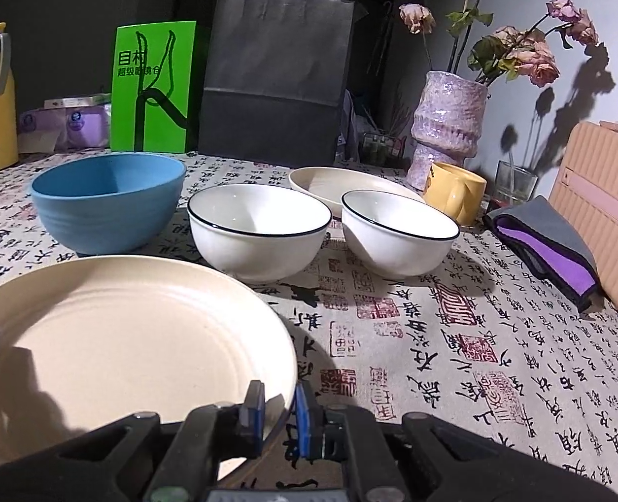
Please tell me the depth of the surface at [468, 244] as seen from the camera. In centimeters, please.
48.5 centimeters
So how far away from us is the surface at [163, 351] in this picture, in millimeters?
185 millimeters
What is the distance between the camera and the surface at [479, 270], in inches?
16.1 inches
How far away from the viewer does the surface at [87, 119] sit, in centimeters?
66.5 centimeters
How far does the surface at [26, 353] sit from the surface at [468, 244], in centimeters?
51.0 centimeters
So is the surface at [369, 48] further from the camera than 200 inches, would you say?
nope
